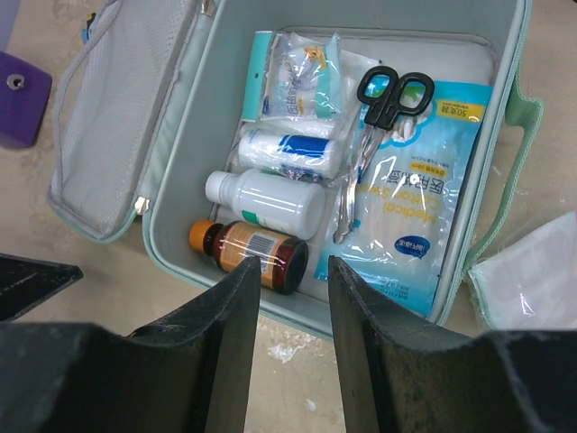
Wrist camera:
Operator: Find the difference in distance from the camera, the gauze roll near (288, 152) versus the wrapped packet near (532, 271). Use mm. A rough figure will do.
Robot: 70 mm.
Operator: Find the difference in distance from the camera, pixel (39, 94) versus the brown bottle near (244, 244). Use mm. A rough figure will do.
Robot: 187 mm.
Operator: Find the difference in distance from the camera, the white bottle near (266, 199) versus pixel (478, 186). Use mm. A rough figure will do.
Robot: 83 mm.
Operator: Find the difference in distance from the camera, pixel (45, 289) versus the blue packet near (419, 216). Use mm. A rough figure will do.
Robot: 53 mm.
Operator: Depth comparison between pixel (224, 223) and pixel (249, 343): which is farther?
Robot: Pixel (224, 223) is the more distant one.
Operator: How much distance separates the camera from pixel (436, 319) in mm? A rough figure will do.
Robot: Pixel (436, 319) sits about 191 mm away.
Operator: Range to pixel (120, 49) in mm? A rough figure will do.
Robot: I'd estimate 356 mm.
